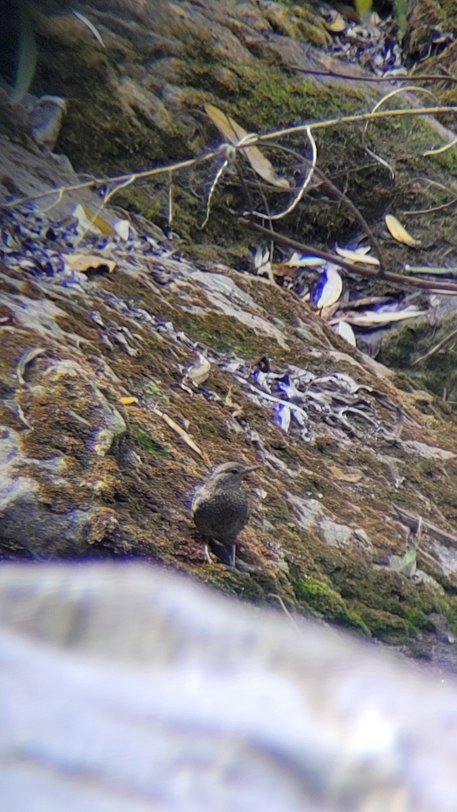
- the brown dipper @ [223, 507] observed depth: 180 centimeters
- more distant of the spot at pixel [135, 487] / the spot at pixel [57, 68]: the spot at pixel [57, 68]
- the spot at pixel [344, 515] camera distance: 198 centimeters
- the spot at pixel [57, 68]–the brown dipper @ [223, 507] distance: 118 centimeters
